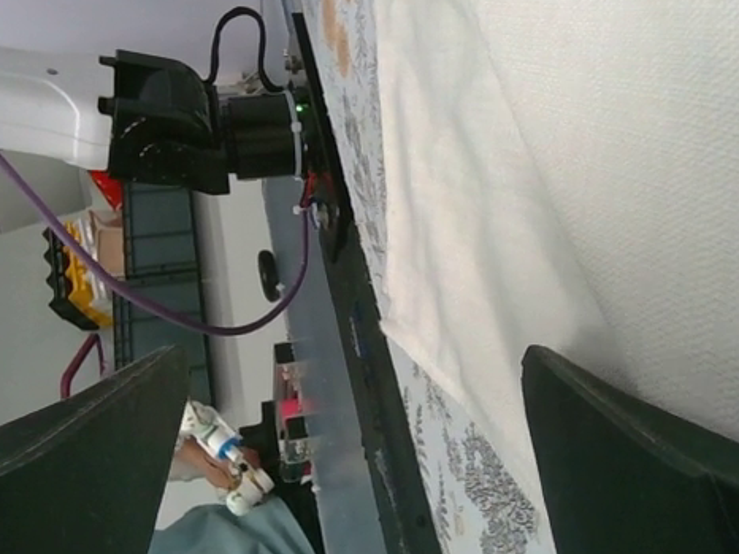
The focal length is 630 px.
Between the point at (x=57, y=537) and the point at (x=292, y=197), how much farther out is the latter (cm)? 58.9
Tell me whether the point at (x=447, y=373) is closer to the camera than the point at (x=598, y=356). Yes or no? No.
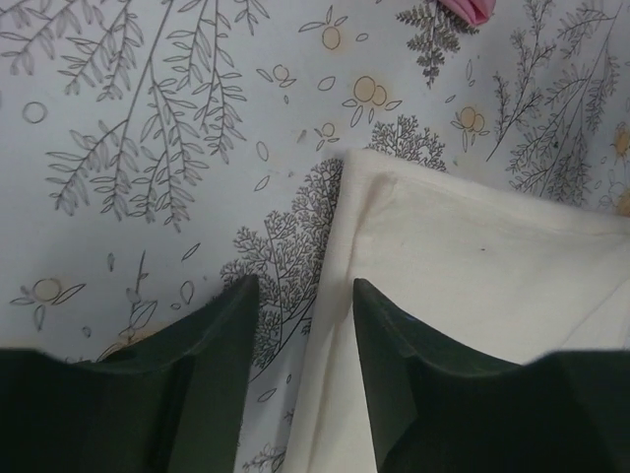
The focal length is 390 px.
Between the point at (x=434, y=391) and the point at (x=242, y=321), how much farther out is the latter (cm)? 6.6
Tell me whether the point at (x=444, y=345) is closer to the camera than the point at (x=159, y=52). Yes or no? Yes.
